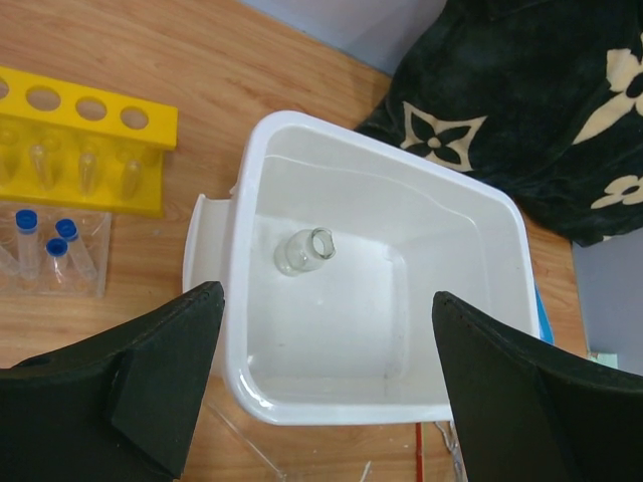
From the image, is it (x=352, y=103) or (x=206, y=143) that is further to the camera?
(x=352, y=103)

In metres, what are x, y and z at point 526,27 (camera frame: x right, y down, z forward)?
(0.228, -0.248, 0.443)

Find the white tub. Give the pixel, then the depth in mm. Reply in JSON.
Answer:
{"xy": [242, 301], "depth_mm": 252}

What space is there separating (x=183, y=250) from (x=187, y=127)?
147mm

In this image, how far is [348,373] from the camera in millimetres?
482

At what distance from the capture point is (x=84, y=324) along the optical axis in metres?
0.353

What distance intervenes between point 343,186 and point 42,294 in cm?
29.3

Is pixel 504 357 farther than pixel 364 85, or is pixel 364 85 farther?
pixel 364 85

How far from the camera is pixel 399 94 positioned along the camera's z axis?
0.572 m

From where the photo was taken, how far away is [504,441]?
0.086 metres

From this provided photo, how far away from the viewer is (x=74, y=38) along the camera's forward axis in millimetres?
409

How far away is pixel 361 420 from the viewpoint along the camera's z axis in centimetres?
27.3

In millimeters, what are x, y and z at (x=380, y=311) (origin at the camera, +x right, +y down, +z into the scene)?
(71, 91, 531)

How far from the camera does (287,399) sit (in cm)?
25.5

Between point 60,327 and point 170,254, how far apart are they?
116 millimetres

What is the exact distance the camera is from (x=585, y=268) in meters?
0.889

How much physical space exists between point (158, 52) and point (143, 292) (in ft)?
0.924

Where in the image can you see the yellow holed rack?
[85,141]

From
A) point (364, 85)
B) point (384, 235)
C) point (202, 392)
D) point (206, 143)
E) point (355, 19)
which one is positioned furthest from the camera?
point (364, 85)
